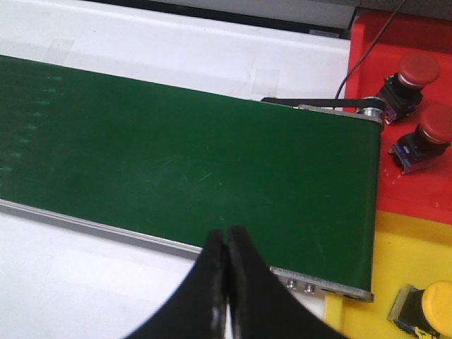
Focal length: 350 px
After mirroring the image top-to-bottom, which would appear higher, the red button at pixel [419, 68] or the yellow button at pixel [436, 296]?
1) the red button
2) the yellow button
2

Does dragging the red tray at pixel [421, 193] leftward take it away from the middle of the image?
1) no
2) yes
1

